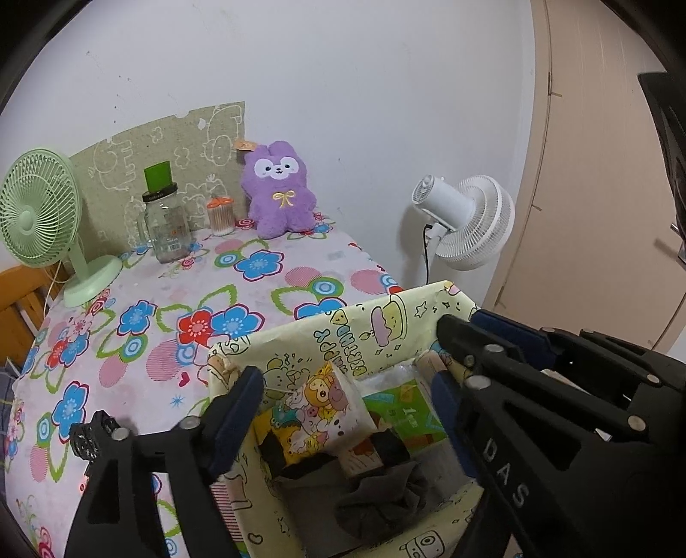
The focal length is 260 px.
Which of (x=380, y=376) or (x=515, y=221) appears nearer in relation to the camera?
(x=380, y=376)

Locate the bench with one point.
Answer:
(16, 321)

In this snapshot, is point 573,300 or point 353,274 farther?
point 573,300

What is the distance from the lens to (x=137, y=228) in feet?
1.520

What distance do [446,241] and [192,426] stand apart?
2.388ft

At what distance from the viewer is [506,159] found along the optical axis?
2.646 feet

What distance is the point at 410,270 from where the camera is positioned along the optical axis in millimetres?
946

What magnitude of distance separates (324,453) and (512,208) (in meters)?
0.691

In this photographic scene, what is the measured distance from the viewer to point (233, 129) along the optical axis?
0.450m

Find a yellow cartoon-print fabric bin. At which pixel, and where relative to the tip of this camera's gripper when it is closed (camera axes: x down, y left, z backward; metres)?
[368, 326], offset (-0.016, -0.017, -0.064)

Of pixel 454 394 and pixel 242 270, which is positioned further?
pixel 242 270

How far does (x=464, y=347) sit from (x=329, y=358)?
4.45 inches

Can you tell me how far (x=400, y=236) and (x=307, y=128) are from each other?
1.493 feet

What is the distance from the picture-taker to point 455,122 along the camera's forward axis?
641 millimetres

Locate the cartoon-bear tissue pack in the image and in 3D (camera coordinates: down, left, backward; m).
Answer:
(317,412), at (0.065, 0.017, -0.144)

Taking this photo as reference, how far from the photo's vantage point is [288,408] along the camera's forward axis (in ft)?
0.499

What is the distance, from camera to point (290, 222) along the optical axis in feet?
1.598

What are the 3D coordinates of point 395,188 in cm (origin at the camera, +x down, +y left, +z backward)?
(-32.8, -14.3, -71.6)

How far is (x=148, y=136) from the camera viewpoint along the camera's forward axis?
36.0 centimetres

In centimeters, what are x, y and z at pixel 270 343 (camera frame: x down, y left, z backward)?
(2.7, 4.8, -16.2)
